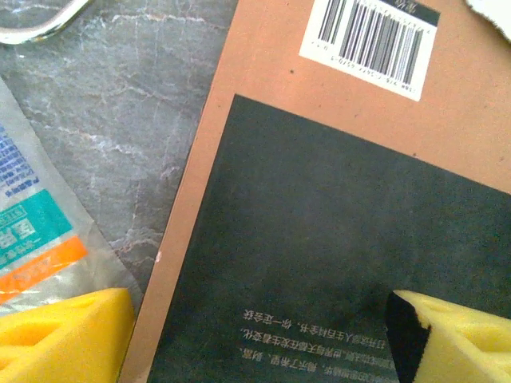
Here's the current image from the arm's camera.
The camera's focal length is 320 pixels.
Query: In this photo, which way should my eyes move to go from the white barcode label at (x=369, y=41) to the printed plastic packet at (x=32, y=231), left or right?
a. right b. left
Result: b. left
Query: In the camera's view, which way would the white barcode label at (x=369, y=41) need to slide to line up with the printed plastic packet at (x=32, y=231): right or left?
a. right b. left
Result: b. left
